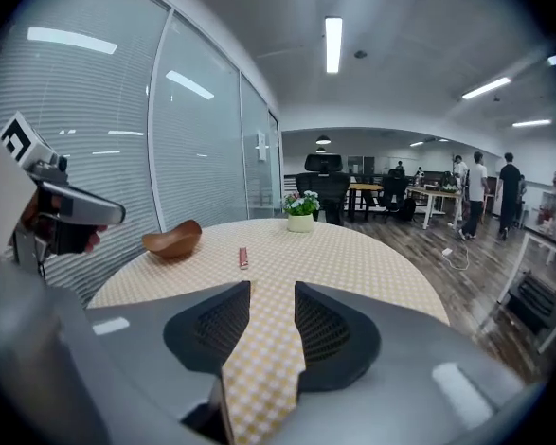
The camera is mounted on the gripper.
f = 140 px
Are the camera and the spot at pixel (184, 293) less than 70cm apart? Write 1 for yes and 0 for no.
1
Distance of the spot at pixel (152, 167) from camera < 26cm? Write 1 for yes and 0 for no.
0
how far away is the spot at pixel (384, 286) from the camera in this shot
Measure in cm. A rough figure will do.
29cm.
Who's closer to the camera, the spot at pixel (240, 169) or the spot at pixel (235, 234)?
The spot at pixel (235, 234).
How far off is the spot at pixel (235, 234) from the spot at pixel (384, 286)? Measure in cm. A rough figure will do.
59cm.
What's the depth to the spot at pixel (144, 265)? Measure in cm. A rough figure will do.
39cm.
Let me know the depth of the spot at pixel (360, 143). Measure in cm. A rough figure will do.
350cm.
